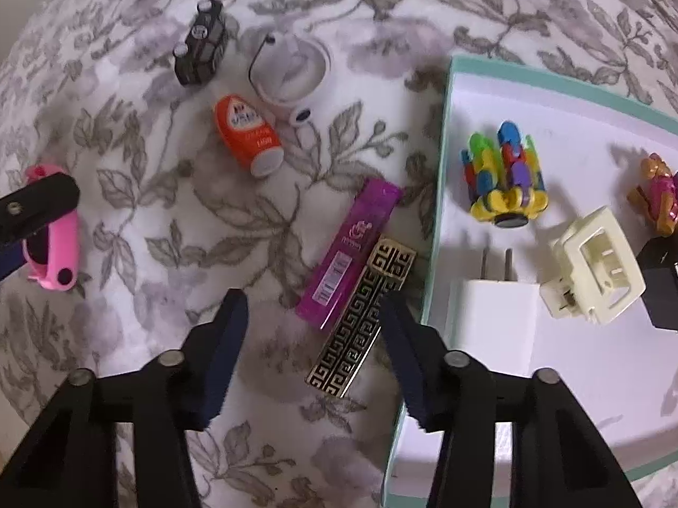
In the OpenGL convention, where the camera looks down the negative z axis, which object has the more negative z value, the orange bottle at [249, 140] or the white charger? the orange bottle
To push the white charger away from the gold-patterned black bar, should I put my hand on the left or right side of the white charger, as seen from the camera? left
Gust hitting the black toy car on its outward-facing side: would it move right or left in the photo? right
On a slide of this picture viewed from its reverse side, which way from the gold-patterned black bar is the black toy car, right or left? right
Which of the white charger or the orange bottle at [249, 140] could a straight wire from the camera reach only using the longer length? the orange bottle
If the items were listed from top to bottom as they appear in the image, would the orange bottle at [249, 140] come before the black toy car? no
